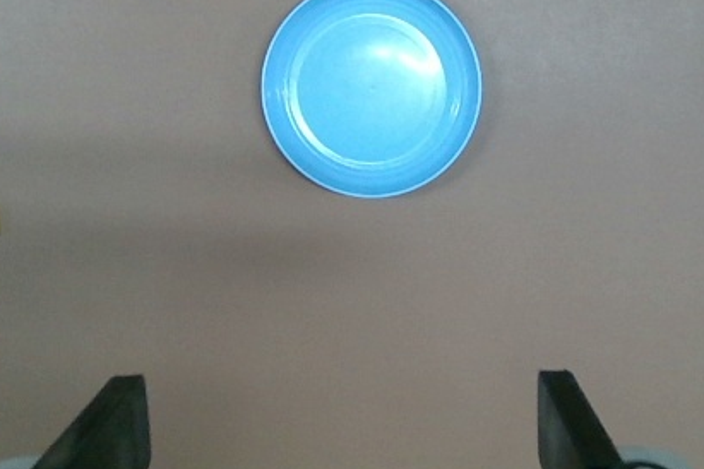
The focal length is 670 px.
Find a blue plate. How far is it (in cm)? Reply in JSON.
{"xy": [372, 69], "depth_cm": 61.4}
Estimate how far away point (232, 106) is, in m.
0.625
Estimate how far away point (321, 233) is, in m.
0.635
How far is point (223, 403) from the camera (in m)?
0.651
